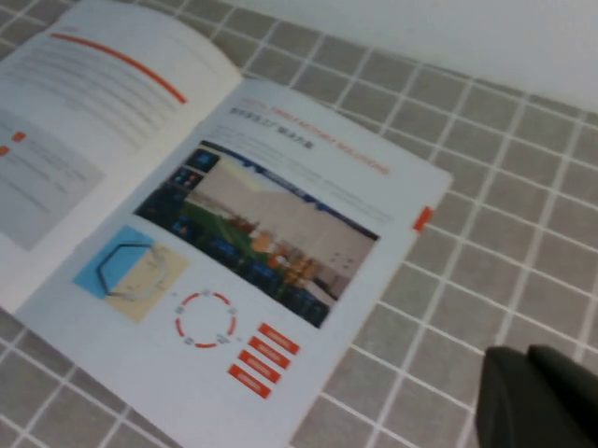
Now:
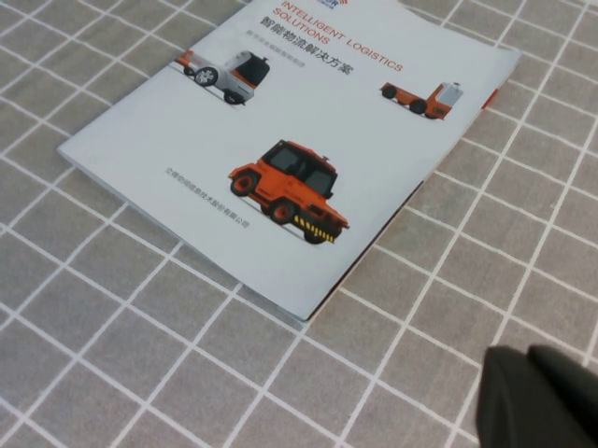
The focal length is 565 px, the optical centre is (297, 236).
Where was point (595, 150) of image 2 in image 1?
[536, 265]
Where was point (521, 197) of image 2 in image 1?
[463, 326]
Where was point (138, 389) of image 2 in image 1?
out of view
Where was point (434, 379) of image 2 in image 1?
out of view
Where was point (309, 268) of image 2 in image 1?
[257, 428]
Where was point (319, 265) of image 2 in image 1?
[266, 424]
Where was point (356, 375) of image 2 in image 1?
out of view
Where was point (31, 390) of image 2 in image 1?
out of view
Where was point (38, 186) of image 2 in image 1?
out of view
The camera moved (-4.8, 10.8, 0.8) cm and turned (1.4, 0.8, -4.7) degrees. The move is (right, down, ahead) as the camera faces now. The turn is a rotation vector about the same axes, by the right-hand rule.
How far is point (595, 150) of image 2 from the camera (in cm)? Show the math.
Same point in image 1: (536, 265)
Lens distortion: small
Without the rotation = (536, 265) rotated by (-1.4, -0.8, 4.7) degrees = (523, 298)
Parallax in y = 298 - 150 = 148 px
Pixels from centre = 298 - 236 = 62 px
Depth = (focal length × move down - pixels from centre × move ahead) / parallax = (565 × 10.8 - 62 × 0.8) / 148 = (6102 - 49.6) / 148 = 6052.4 / 148 = 40.9 cm
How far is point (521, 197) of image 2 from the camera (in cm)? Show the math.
Same point in image 1: (463, 326)
Lens distortion: small
Without the rotation = (463, 326) rotated by (-1.4, -0.8, 4.7) degrees = (447, 353)
Parallax in y = 353 - 197 = 156 px
Pixels from centre = 353 - 236 = 117 px
Depth = (focal length × move down - pixels from centre × move ahead) / parallax = (565 × 10.8 - 117 × 0.8) / 156 = (6102 - 93.6) / 156 = 6008.4 / 156 = 38.5 cm
